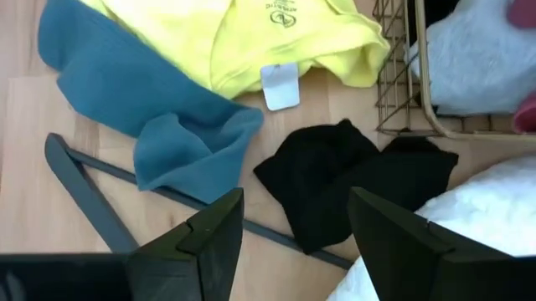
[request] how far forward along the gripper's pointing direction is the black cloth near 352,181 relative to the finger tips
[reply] 0.100 m
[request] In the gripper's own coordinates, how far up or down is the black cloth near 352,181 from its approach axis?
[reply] 0.043 m down
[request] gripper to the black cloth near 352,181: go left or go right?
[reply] right
